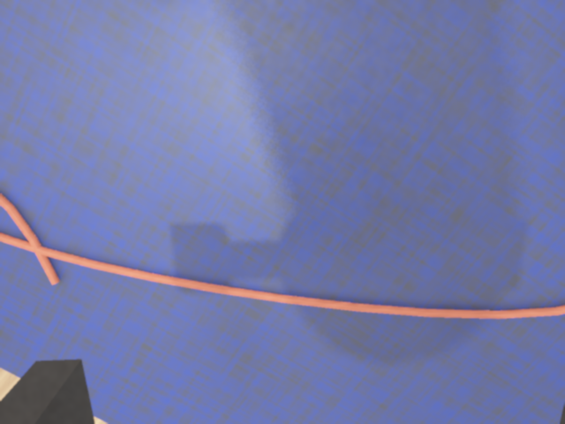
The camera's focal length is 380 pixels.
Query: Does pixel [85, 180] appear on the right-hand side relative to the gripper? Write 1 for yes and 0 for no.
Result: 0
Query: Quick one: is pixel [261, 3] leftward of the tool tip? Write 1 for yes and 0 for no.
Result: 1
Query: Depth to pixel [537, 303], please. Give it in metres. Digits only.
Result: 0.164
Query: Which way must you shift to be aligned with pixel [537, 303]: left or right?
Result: right
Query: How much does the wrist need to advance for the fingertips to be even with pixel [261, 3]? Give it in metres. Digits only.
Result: 0.089
